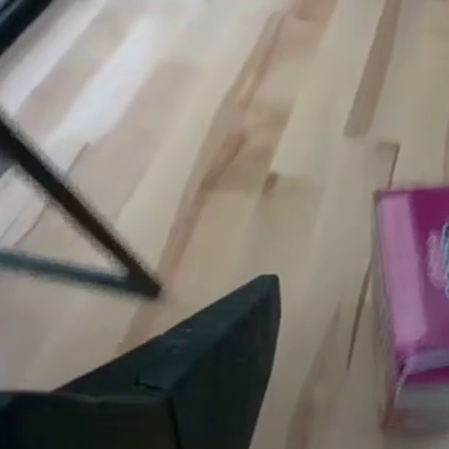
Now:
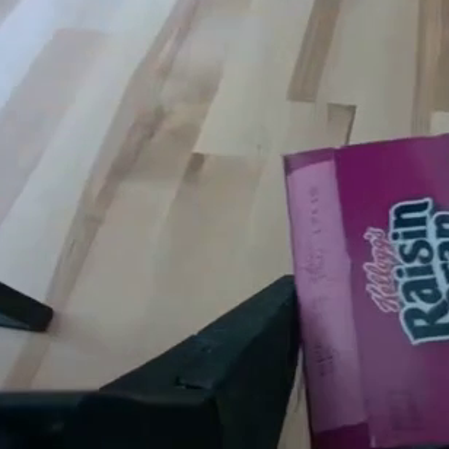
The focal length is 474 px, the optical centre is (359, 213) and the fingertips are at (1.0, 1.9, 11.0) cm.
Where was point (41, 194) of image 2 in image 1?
[149, 195]
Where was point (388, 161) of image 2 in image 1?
[446, 199]
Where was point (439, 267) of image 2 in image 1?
out of view
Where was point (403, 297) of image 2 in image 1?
[447, 280]
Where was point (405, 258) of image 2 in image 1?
out of view
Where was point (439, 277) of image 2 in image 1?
out of view
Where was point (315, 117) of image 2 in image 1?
[366, 151]
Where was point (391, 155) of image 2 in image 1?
[445, 198]
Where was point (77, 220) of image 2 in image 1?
[178, 219]
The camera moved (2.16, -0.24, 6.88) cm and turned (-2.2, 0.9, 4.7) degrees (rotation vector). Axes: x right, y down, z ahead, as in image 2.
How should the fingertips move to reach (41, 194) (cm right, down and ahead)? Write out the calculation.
Match in image 1: (149, 195)
Lens distortion: small
With the camera's turn undone = (149, 195) rotated by (2.2, -0.9, -4.7) degrees = (138, 194)
Disparity in x = 138 - 41 = 97 px
Pixels from centre = 138 - 359 = -221 px
Depth = (focal length * move right - pixels from centre * move ahead) / disparity = (474 * 2.16 - (-221) * 6.88) / 97 = (1023.84 - (-1520.48)) / 97 = 2544.32 / 97 = 26.2 cm
Right of the camera: about -17.8 cm
Down from the camera: about -1.0 cm
From the fingertips = (right, down, depth) - fingertips = (-17.8, -1.0, 26.2) - (1.0, 1.9, 11.0) = (-18.8, -2.9, 15.2) cm
Is that point where the fingertips would close? no
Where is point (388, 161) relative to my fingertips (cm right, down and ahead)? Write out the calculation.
Match in image 1: (446, 199)
Lens distortion: small
With the camera's turn undone = (446, 199) rotated by (2.2, -0.9, -4.7) degrees = (436, 174)
Disparity in x = 436 - 388 = 48 px
Pixels from centre = 436 - 359 = 77 px
Depth = (focal length * move right - pixels from centre * move ahead) / disparity = (474 * 2.16 - 77 * 6.88) / 48 = (1023.84 - 529.76) / 48 = 494.08 / 48 = 10.3 cm
Right of the camera = (x - centre x) * depth / focal length = (388 - 359) * 10.3 / 474 = 0.6 cm
Down from the camera = (y - centre y) * depth / focal length = (161 - 213) * 10.3 / 474 = -1.1 cm
From the fingertips = (right, down, depth) - fingertips = (0.6, -1.1, 10.3) - (1.0, 1.9, 11.0) = (-0.4, -3.0, -0.7) cm
Is that point where the fingertips would close? no
